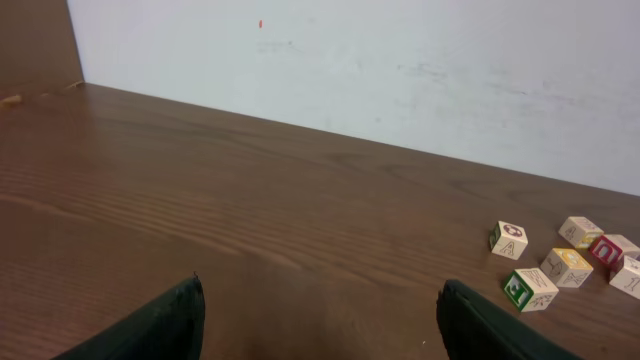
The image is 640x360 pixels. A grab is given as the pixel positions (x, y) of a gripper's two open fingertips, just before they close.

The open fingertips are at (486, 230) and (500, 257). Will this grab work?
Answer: Yes

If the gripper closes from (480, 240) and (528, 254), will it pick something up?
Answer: Yes

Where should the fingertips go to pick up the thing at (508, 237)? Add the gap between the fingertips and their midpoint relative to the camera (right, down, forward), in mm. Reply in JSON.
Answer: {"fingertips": [[481, 239], [526, 253]], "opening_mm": 52, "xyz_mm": [219, 80, 391]}

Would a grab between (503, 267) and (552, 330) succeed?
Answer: Yes

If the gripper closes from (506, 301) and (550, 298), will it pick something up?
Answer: Yes

